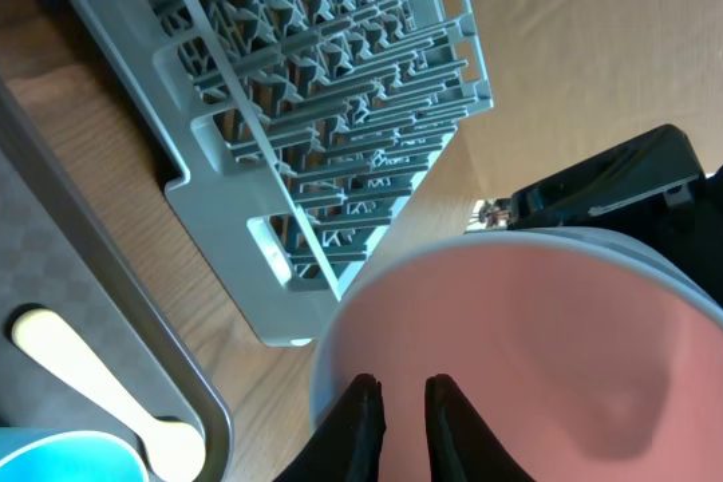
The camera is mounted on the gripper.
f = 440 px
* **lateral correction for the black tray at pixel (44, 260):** Left: 19.4 cm.
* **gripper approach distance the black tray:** 13.7 cm.
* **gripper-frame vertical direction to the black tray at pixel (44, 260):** Down.
